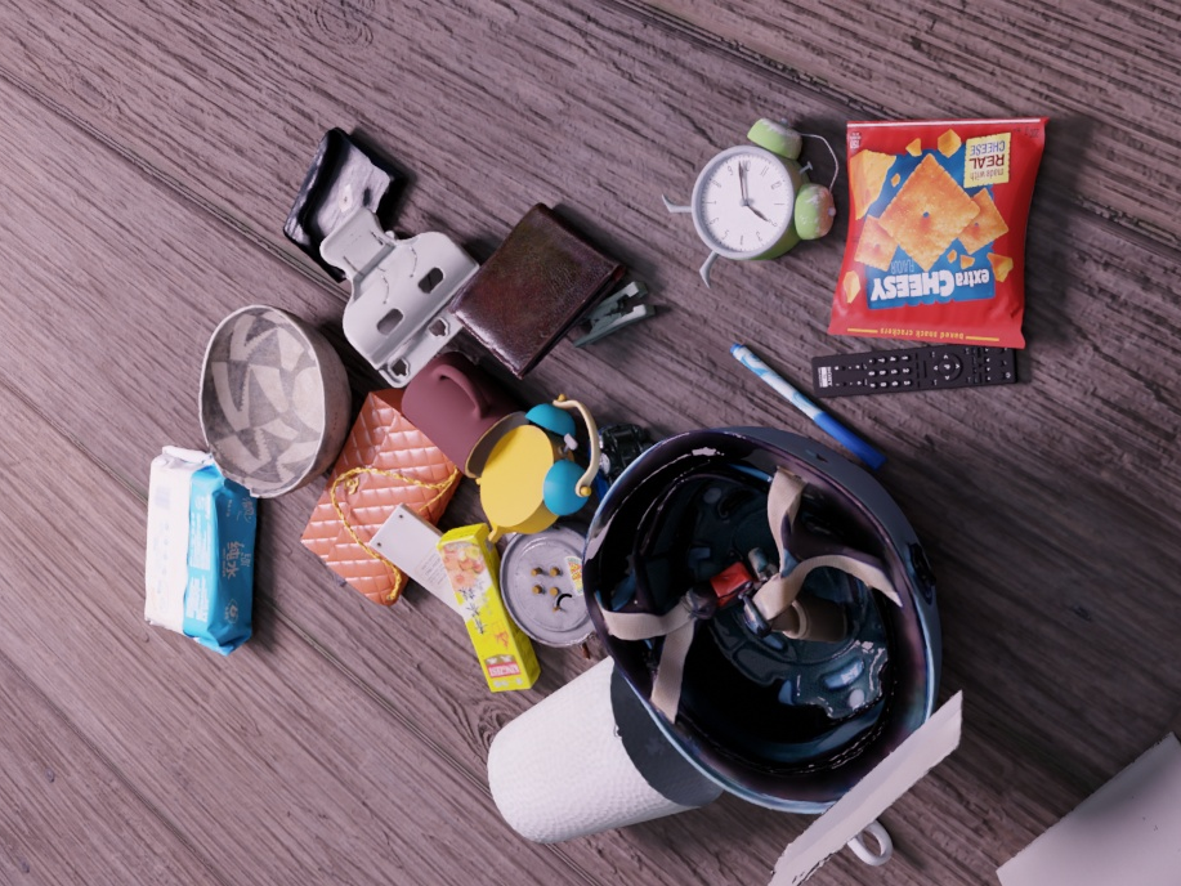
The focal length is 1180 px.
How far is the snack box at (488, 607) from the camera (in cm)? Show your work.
Opposite edges: (456, 527), (516, 691)
Actual size ~ 14.9 cm
Apparent size = sqrt((516 - 456)**2 + (691 - 527)**2) = 175 px
Distance = focal length * actual size / apparent size = 1180 * 14.9 / 175 = 100.5 cm
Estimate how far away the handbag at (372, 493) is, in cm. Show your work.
Opposite edges: (402, 391), (316, 555)
Actual size ~ 16.8 cm
Apparent size = sqrt((402 - 316)**2 + (555 - 391)**2) = 185 px
Distance = focal length * actual size / apparent size = 1180 * 16.8 / 185 = 107.2 cm
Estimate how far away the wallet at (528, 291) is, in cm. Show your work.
Opposite edges: (583, 237), (483, 347)
Actual size ~ 11.9 cm
Apparent size = sqrt((583 - 483)**2 + (347 - 237)**2) = 149 px
Distance = focal length * actual size / apparent size = 1180 * 11.9 / 149 = 94.2 cm
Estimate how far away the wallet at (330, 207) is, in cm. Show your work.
Opposite edges: (375, 151), (305, 254)
Actual size ~ 11.3 cm
Apparent size = sqrt((375 - 305)**2 + (254 - 151)**2) = 125 px
Distance = focal length * actual size / apparent size = 1180 * 11.3 / 125 = 106.7 cm
